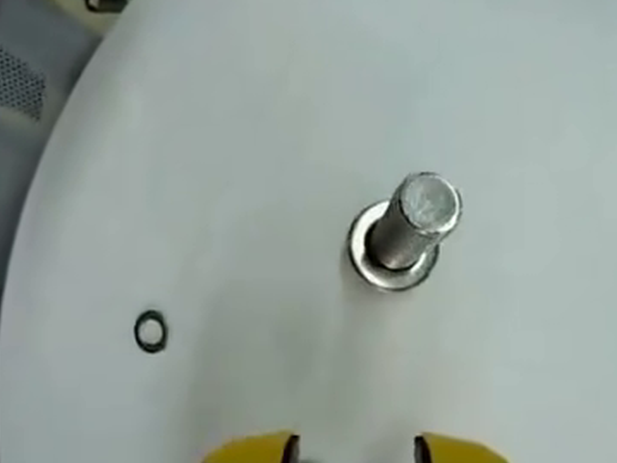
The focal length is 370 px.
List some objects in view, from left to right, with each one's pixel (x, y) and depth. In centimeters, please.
small metal ring: [375, 274], 14.0 cm
metal cylinder: [423, 210], 9.2 cm

